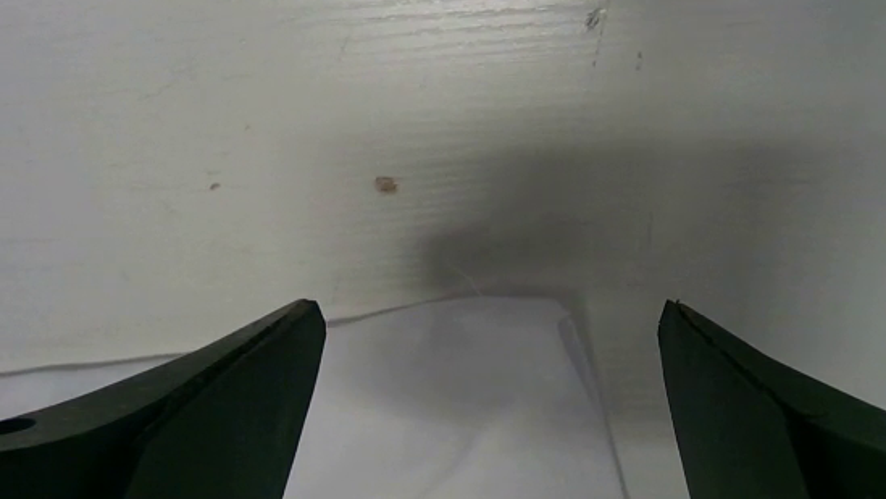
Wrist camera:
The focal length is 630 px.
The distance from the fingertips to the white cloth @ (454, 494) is 10 cm.
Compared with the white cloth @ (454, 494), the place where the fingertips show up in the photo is higher.
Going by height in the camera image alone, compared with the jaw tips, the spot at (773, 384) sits lower.
